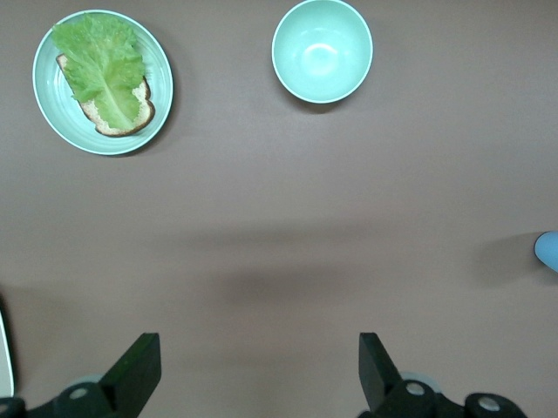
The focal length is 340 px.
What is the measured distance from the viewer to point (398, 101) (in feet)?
1.67

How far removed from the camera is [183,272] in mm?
552

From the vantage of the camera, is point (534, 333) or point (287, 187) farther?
point (534, 333)

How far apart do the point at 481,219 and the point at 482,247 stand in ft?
0.15

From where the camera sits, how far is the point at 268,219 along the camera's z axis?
538 mm

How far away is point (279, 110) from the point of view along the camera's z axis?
0.51m

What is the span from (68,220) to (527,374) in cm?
81.7

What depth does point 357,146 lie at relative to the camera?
1.707 feet

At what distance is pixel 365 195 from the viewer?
1.746 ft

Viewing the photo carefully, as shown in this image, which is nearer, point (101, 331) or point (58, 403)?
point (58, 403)

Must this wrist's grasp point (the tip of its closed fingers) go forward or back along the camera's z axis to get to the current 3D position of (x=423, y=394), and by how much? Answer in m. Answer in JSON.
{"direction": "back", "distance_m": 0.064}

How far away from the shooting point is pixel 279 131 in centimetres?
51.7

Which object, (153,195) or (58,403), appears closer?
(58,403)

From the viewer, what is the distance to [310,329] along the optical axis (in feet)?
1.86

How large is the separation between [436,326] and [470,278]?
9.9cm

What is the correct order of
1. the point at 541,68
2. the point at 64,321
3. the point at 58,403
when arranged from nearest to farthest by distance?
1. the point at 58,403
2. the point at 541,68
3. the point at 64,321

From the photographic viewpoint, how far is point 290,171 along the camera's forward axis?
52.6cm

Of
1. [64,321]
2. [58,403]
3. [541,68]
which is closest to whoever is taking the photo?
[58,403]

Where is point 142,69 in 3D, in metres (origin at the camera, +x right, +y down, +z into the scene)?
(-0.202, -0.209, 0.487)

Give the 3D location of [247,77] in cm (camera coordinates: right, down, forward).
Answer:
(-5.2, -20.3, 50.4)

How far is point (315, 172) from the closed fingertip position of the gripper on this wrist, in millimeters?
388

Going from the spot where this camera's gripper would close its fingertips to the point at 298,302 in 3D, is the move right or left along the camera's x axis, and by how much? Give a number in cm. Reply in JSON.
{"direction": "right", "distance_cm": 3.8}

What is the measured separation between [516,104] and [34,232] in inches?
30.84

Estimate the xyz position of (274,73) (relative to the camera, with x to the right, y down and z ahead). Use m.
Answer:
(-0.011, -0.208, 0.503)

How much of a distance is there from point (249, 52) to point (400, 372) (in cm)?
57.9

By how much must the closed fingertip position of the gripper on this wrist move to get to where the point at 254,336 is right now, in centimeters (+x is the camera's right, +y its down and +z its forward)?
(-3.6, 14.7, 40.6)

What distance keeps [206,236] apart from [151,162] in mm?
143
